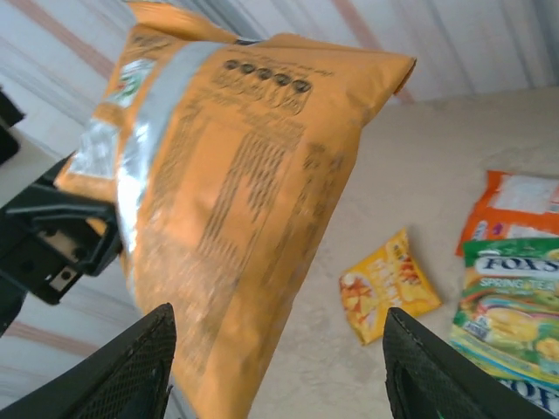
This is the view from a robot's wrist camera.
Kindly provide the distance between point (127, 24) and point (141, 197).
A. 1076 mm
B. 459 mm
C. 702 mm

C

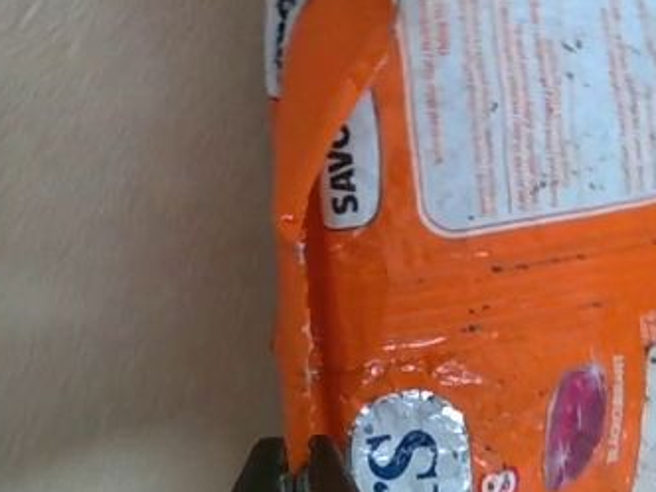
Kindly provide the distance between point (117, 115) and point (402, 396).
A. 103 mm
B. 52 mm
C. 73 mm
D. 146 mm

B

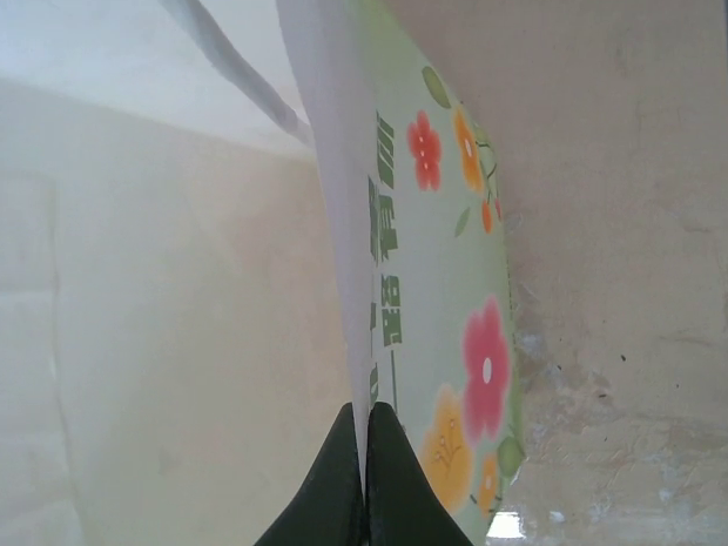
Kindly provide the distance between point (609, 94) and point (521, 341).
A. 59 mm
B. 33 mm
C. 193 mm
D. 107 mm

C

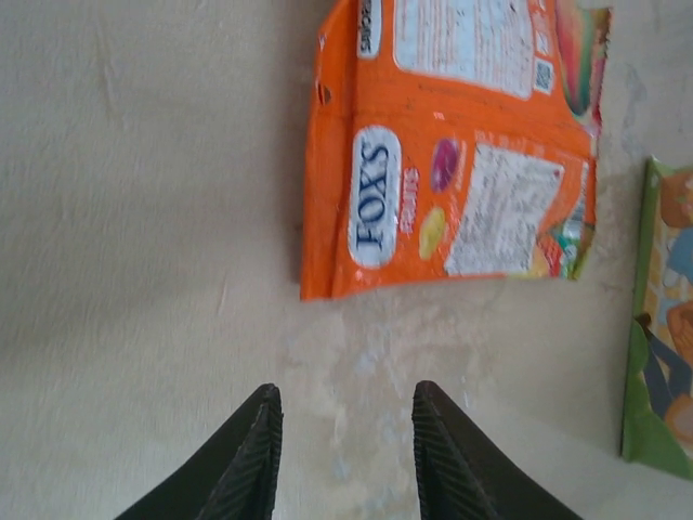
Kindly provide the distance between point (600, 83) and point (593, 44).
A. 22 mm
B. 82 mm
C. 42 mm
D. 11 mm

A

